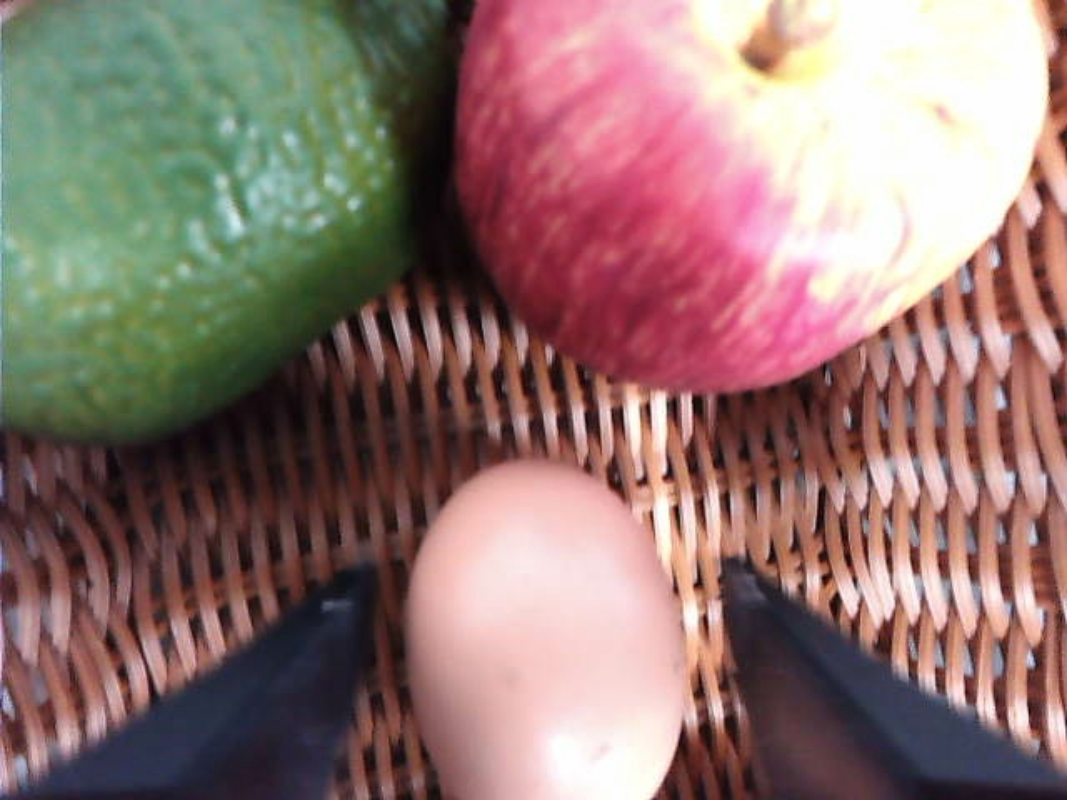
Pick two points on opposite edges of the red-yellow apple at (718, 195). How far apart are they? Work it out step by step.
Real size ~ 6.5 cm
Edges: (459, 195), (1016, 195)
Apparent size = 1016 - 459 = 557 px
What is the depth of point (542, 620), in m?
0.107
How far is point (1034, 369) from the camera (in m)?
0.114
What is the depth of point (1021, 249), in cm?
11.2
